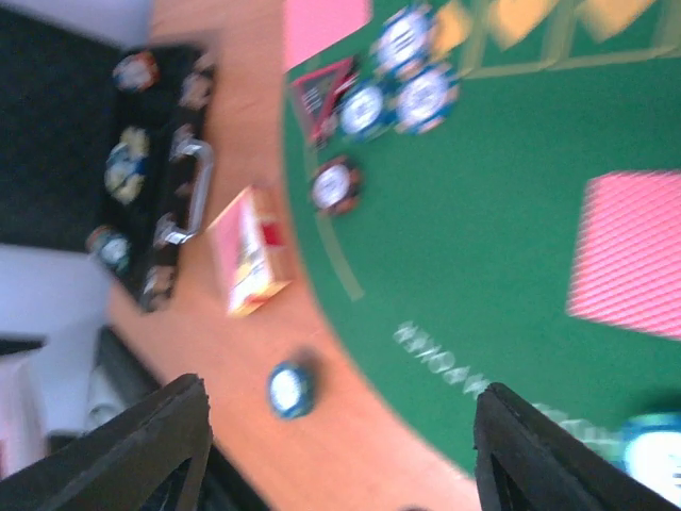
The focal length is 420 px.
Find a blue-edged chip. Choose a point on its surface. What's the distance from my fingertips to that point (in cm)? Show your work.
Where the fingertips would meet: pixel (345, 402), depth ≈ 9.5 cm
Blue-edged chip: pixel (427, 98), depth ≈ 24.4 cm
Ahead = object depth − fingertip depth = 24.4 − 9.5 = 14.9 cm
Right of the fingertips ≈ 5.0 cm
Down from the fingertips ≈ -12.6 cm
Distance = √(ahead² + right² + down²) = √(14.9² + 5.0² + (-12.6)²) = 20.1 cm
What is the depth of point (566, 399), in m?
0.19
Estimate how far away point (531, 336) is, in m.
0.20
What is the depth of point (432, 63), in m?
0.24
